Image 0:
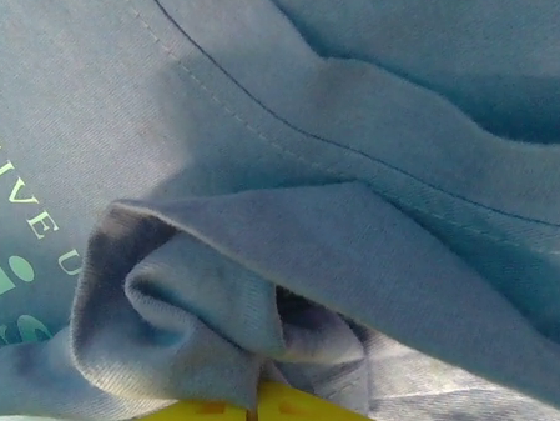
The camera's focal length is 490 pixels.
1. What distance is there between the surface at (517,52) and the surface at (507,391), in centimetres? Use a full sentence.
Measured point to point, the surface at (517,52) and the surface at (507,391) are 6.8cm apart.
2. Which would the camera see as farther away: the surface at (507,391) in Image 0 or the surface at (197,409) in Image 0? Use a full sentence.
For the surface at (507,391) in Image 0 versus the surface at (197,409) in Image 0, the deeper object is the surface at (507,391) in Image 0.
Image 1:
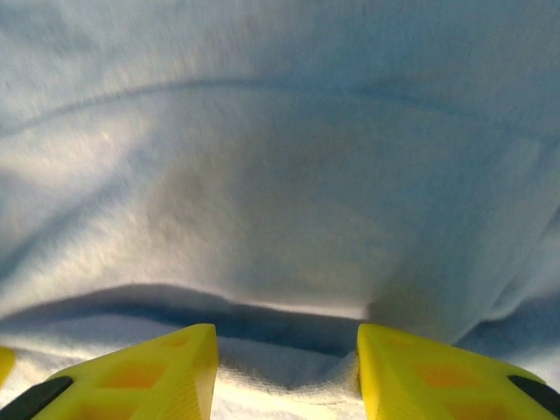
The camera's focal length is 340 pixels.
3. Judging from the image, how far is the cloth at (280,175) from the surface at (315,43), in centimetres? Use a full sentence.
The vector from the cloth at (280,175) to the surface at (315,43) has a length of 3.0cm.
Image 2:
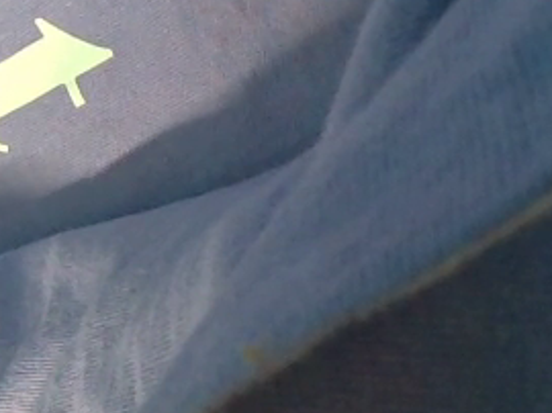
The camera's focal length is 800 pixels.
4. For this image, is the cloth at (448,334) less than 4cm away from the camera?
No.
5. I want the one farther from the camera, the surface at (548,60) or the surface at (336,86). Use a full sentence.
Between the surface at (336,86) and the surface at (548,60), the one that lies farther from the camera is the surface at (336,86).
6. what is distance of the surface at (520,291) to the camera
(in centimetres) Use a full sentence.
From the lens, the surface at (520,291) is about 7.7cm away.
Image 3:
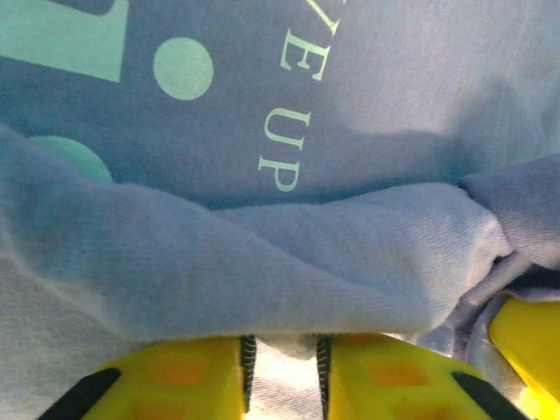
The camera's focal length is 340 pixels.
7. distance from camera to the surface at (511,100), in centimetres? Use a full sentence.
The surface at (511,100) lies at roughly 11.3cm from the camera.
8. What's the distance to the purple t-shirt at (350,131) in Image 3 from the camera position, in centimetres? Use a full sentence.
The camera is separated from the purple t-shirt at (350,131) in Image 3 by 8.4cm.
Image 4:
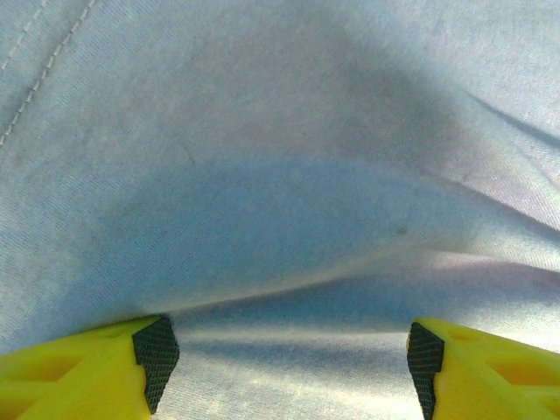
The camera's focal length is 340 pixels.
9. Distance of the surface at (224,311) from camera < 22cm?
Yes.
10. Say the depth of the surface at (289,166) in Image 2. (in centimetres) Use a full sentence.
The photo places the surface at (289,166) in Image 2 at a depth of 13.4cm.
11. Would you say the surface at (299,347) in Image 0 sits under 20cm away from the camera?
Yes.
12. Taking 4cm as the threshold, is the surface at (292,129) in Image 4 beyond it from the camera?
Yes.
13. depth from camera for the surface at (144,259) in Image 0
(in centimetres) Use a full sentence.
The surface at (144,259) in Image 0 lies at roughly 8.4cm from the camera.
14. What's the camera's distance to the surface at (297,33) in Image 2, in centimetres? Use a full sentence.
The surface at (297,33) in Image 2 appears at a camera distance of 12.8cm.
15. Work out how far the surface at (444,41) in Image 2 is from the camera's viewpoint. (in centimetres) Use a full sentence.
The photo places the surface at (444,41) in Image 2 at a depth of 9.1cm.
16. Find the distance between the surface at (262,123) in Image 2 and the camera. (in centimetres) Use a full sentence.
The depth of the surface at (262,123) in Image 2 is 13.6cm.
